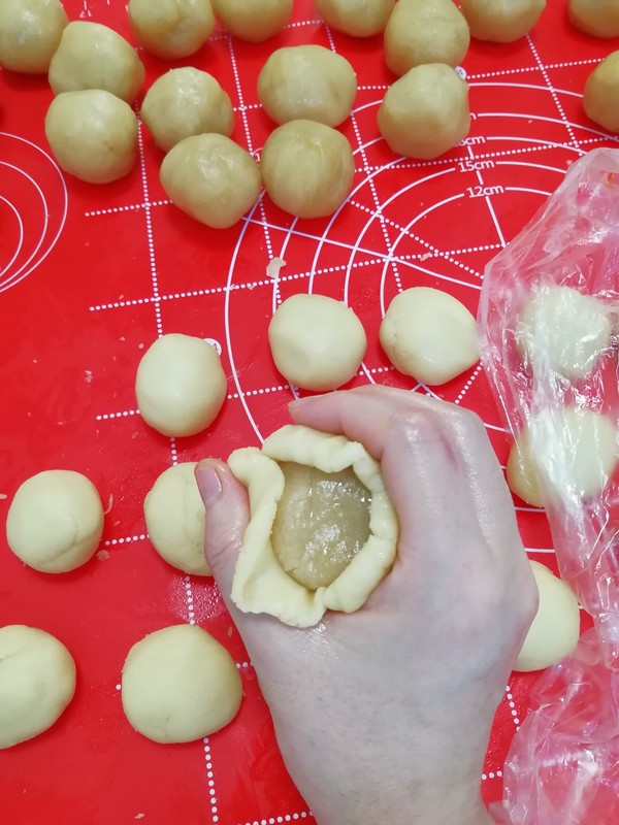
need width of the yellow dough ball at pixel x=210, y=179
Report lengths in cm. Format: JSON
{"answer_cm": 3.8}
Quick one: depth of the yellow dough ball at pixel x=210, y=179 (cm)? Format: JSON
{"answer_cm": 37.7}
